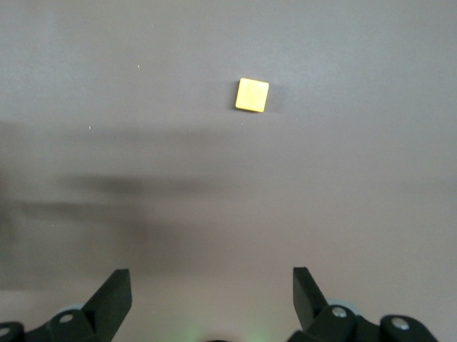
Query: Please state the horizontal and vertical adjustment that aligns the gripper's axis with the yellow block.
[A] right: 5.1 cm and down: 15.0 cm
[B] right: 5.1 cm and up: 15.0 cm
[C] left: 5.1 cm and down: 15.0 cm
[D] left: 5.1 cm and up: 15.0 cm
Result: B
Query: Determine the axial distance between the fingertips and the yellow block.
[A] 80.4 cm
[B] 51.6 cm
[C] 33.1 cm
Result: C
